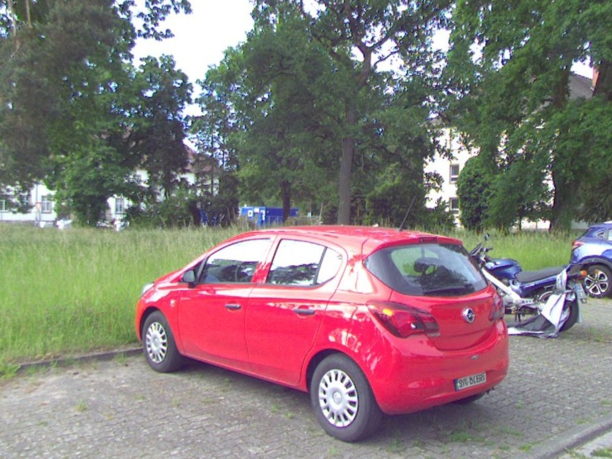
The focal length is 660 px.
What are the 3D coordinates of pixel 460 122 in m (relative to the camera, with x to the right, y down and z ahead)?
(7.24, -4.83, 31.04)

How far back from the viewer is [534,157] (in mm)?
32096

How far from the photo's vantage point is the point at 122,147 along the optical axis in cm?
5365

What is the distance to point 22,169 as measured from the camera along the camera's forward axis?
2123 centimetres

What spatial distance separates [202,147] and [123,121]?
645cm

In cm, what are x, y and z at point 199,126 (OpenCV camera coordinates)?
(-817, -757, 5003)

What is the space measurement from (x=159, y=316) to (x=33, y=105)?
54.1 ft

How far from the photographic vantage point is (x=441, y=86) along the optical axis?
28373mm

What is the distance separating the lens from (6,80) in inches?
779

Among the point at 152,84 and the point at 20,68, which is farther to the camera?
the point at 152,84

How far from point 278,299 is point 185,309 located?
1.31m

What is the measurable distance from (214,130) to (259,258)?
48.2 m

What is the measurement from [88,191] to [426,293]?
47.2 meters

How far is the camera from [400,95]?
28.6 metres

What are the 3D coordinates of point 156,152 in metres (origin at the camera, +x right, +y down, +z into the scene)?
(-11.91, -5.90, 52.06)

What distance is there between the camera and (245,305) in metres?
5.54

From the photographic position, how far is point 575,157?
3470 centimetres

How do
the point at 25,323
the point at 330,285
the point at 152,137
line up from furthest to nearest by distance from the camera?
the point at 152,137 > the point at 25,323 > the point at 330,285

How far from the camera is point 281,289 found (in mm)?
5336

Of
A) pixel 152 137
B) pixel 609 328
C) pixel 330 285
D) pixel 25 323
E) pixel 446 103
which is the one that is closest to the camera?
pixel 330 285

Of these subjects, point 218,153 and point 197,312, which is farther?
point 218,153

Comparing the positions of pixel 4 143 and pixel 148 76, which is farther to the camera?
pixel 148 76

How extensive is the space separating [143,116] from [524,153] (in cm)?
3411
